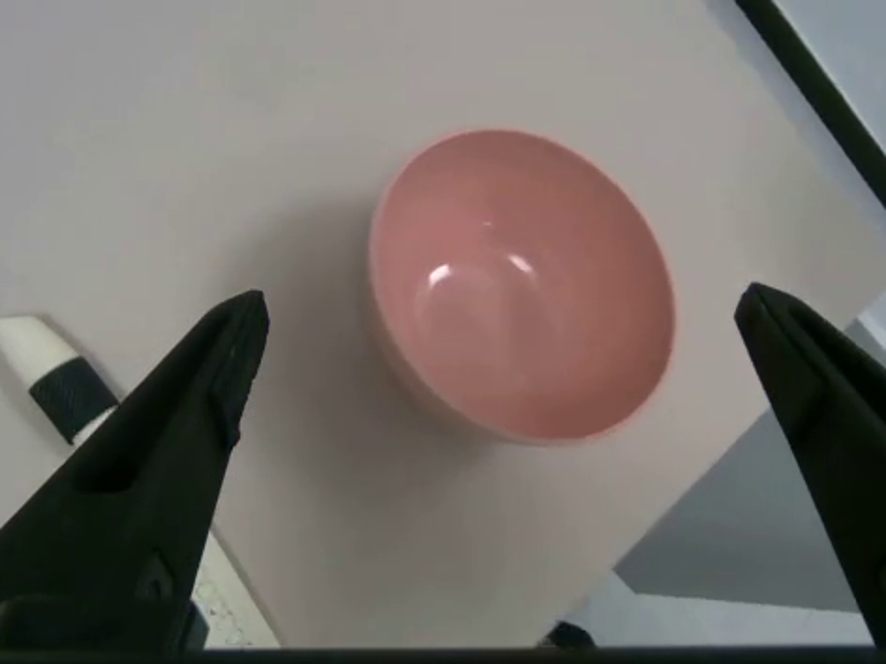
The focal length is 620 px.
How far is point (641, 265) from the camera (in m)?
0.304
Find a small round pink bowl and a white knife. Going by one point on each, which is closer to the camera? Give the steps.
Small round pink bowl: pixel (520, 282), depth: about 34.3 cm
White knife: pixel (27, 347), depth: about 24.7 cm
Depths: 24.7 < 34.3
Closer to the camera: white knife
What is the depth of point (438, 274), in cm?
33.7
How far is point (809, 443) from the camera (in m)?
0.104
